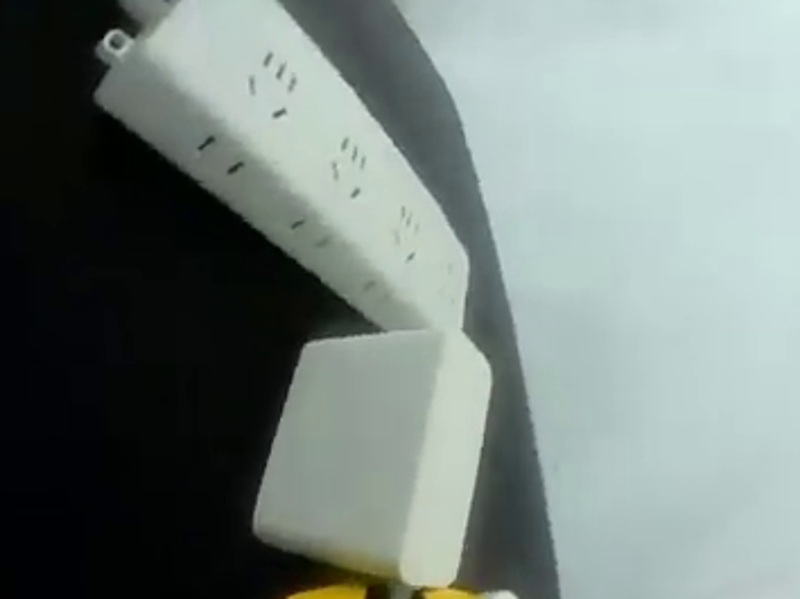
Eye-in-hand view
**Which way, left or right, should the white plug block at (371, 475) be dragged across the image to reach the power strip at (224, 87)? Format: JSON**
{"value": "left"}

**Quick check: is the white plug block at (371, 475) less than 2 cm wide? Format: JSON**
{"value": false}

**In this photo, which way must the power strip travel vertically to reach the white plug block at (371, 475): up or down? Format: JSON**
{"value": "down"}

